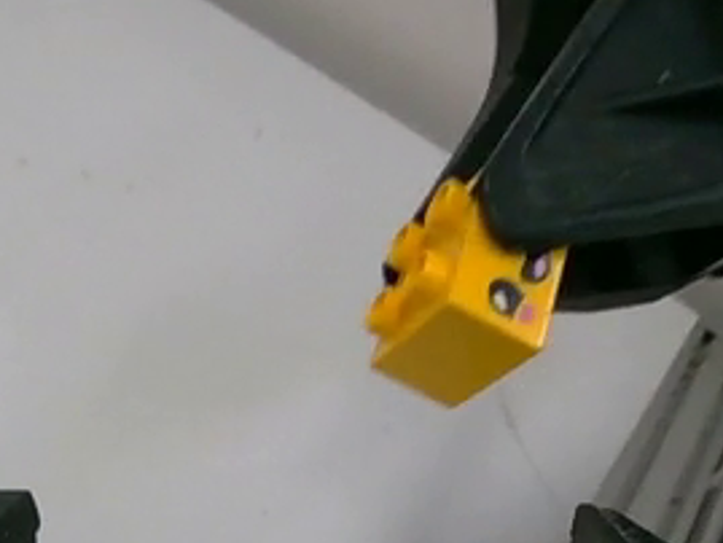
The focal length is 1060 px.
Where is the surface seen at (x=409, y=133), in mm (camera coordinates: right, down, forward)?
(38, -107, 855)

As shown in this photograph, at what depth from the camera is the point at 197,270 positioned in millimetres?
641

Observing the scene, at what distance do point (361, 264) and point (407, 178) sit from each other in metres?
0.124

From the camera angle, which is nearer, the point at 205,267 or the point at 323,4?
the point at 205,267

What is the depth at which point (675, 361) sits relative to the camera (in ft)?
2.473

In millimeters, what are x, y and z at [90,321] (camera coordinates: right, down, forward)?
(-148, 28, 575)

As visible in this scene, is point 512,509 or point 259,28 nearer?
point 512,509

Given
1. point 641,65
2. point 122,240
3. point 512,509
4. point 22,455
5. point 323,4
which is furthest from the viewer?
point 323,4

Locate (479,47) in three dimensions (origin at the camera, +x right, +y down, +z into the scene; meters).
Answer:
(0.093, -0.174, 0.865)

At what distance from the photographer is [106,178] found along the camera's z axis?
67.6 cm

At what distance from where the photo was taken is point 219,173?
725 mm

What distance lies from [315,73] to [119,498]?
473 mm

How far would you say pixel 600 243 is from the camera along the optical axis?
24.0 centimetres

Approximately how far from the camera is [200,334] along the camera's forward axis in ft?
1.964

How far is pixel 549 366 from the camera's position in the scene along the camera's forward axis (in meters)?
0.689

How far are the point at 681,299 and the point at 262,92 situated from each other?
0.374 m

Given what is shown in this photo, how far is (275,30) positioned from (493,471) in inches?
19.90

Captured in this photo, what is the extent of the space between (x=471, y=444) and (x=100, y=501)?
22.2 centimetres

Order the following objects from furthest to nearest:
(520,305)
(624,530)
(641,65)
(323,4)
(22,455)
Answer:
(323,4) → (22,455) → (641,65) → (520,305) → (624,530)

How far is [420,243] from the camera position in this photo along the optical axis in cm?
19.5

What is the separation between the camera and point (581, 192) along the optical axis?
7.45 inches

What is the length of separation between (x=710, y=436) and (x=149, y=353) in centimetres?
39.1
